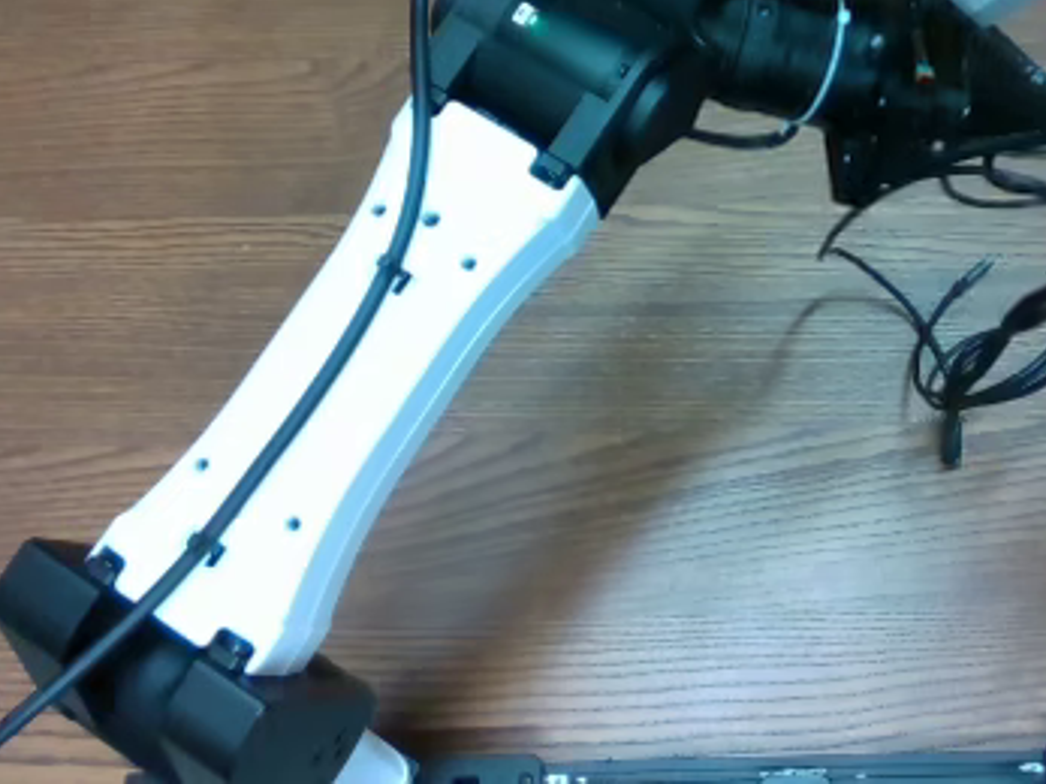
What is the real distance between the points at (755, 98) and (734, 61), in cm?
1.8
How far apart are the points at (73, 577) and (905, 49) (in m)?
0.327
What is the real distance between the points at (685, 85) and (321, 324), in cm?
14.1
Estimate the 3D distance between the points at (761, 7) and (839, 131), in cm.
6.5
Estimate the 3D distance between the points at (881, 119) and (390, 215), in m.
0.187
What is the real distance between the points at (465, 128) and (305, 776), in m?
0.223
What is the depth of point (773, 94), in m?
0.524
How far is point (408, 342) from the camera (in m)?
0.418
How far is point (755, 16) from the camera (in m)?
0.509
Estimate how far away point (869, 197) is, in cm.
53.5
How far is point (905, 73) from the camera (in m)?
0.501
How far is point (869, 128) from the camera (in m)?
0.522
